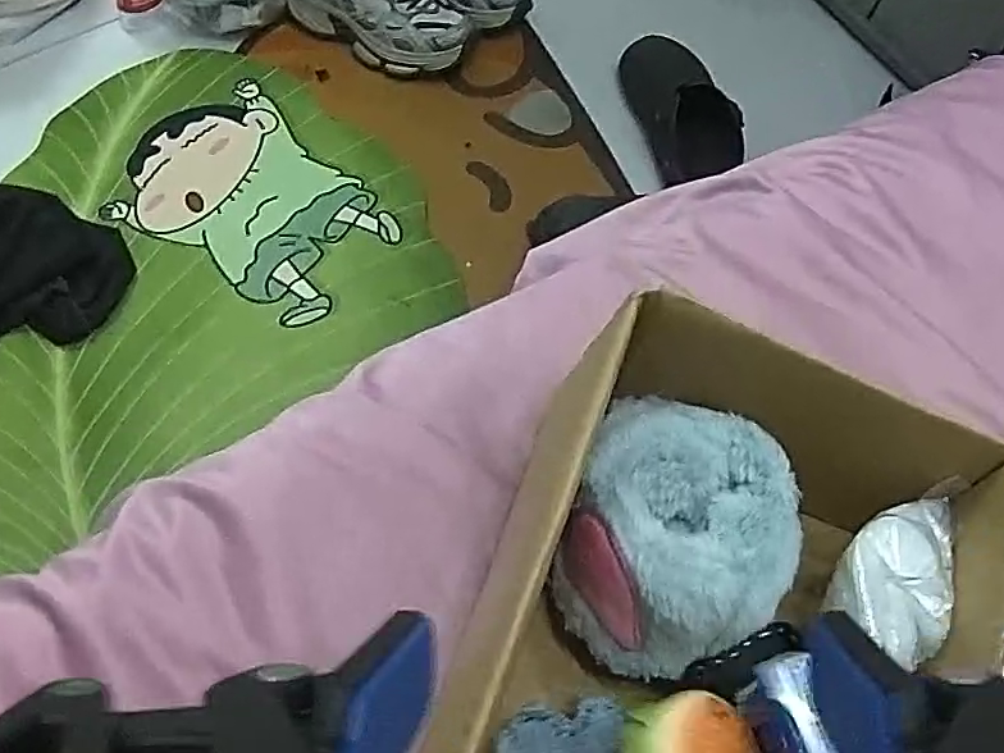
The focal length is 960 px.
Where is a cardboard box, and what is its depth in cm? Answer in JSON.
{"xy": [865, 453], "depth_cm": 34.0}
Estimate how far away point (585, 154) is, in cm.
107.4
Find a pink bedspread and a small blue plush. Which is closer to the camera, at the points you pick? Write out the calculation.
Pink bedspread: at (993, 251), depth ≈ 48.7 cm
Small blue plush: at (680, 552), depth ≈ 29.0 cm
Comparison: 29.0 < 48.7
Answer: small blue plush
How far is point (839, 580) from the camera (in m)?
0.316
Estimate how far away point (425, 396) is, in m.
0.371
